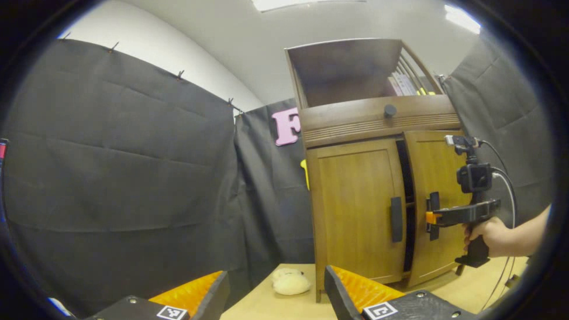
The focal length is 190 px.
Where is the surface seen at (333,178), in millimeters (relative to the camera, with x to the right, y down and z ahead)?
(136, 57, 503)

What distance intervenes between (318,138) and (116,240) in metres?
0.856

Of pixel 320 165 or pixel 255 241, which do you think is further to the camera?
pixel 255 241

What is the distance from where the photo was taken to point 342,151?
510 mm

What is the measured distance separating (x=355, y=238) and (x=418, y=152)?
12.76 inches

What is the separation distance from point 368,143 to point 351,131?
0.065 m

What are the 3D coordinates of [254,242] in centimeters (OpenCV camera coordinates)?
(-20.6, 66.4, 119.8)

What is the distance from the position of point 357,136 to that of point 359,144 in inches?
1.16

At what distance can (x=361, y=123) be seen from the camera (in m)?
0.508

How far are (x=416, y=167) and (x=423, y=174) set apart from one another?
2.9cm

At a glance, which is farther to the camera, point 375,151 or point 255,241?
point 255,241

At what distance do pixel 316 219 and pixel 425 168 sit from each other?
0.350 m

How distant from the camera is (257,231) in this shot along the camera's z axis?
1.210 m

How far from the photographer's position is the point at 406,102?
46.1 centimetres

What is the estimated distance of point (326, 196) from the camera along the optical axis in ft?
1.636

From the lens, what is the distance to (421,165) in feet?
1.352

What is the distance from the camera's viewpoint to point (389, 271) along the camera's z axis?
38.7 centimetres

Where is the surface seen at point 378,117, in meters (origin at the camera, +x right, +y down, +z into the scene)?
(0.276, -0.145, 0.491)

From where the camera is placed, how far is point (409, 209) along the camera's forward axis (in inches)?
16.99

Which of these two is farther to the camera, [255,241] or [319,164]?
[255,241]

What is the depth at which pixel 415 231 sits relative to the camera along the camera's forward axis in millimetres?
384
